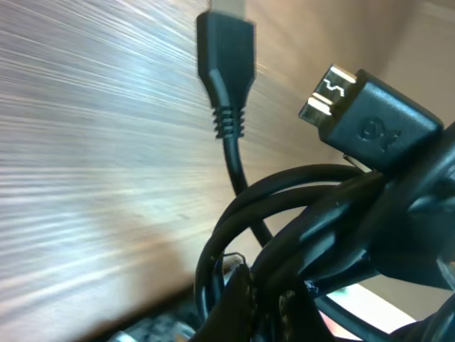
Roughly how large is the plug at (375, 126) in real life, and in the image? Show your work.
Real size ≈ 3.2 cm
Edge pixels: (315, 87), (414, 151)
Size in pixels = √((414 − 315)² + (151 − 87)²) = 118 px
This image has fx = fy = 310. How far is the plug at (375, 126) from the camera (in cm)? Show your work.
Distance from the camera = focal length × real size / size in pixels = 310 × 3.2 / 118 = 8.4 cm
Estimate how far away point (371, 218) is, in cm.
8.5
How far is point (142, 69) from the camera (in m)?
0.234
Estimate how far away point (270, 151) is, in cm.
50.3
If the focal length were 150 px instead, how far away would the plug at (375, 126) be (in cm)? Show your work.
Distance from the camera = focal length × real size / size in pixels = 150 × 3.2 / 118 = 4.1 cm
